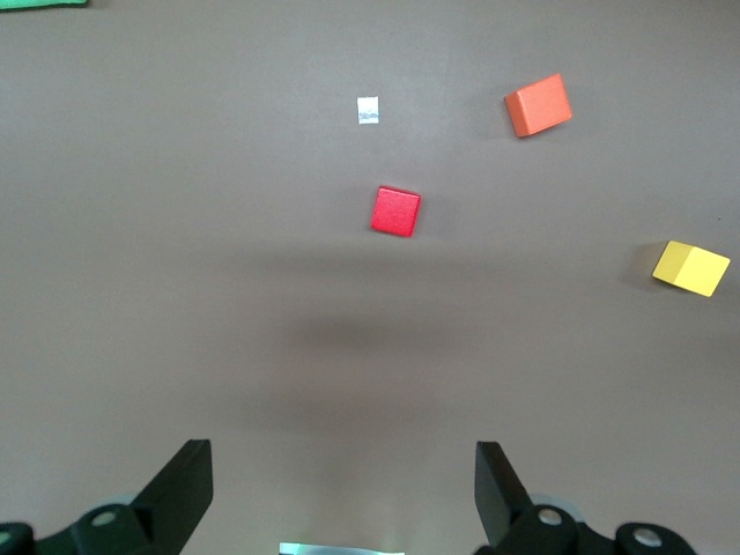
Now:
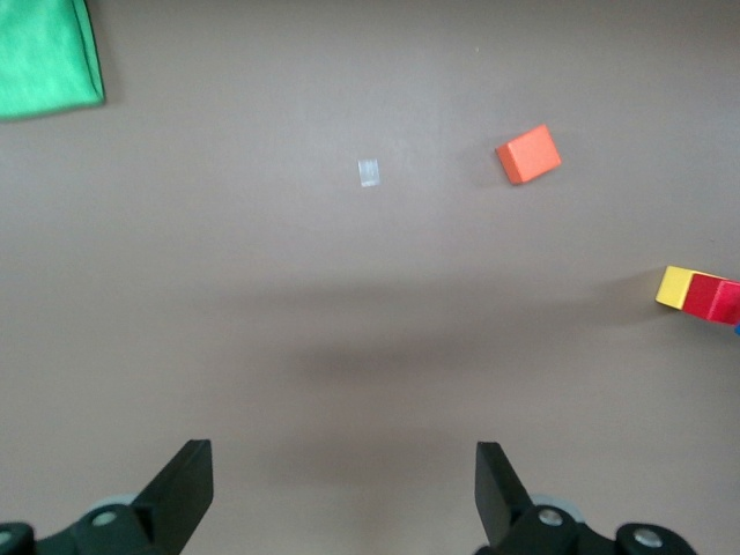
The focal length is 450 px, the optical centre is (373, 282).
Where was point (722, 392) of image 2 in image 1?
[705, 374]
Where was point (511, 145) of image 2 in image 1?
[521, 93]
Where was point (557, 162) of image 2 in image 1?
[568, 116]
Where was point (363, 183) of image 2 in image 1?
[361, 121]
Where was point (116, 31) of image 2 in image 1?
out of view
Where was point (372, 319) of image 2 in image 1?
[358, 267]
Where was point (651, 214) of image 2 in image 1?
[660, 183]
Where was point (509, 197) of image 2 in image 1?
[513, 150]
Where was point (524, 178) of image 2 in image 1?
[531, 131]
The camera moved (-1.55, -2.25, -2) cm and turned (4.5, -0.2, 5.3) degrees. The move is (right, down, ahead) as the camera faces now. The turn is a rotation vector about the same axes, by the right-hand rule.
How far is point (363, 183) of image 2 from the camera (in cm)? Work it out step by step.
Match in image 1: (361, 121)
Lens distortion: small
Without the rotation = (361, 121) rotated by (-4.5, 0.2, -5.3) degrees = (350, 161)
Disparity in y = 161 − 183 = -22 px
Pixels from centre = 161 − 282 = -121 px
Depth = (focal length × move down − pixels from centre × move ahead) / disparity = (450 × (-2.25) − (-121) × (-2)) / (-22) = (-1012.5 − 242) / (-22) = -1254.5 / (-22) = 57.0 cm
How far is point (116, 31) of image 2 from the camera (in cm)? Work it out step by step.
Match in image 1: out of view, so can't triangulate
Depth ≈ 53.4 cm
